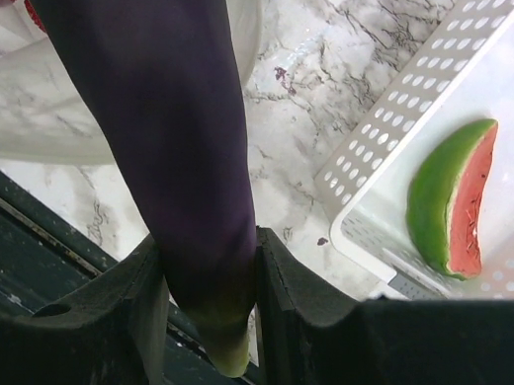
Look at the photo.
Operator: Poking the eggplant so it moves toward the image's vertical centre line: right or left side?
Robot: left
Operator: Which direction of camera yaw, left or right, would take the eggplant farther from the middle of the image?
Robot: right
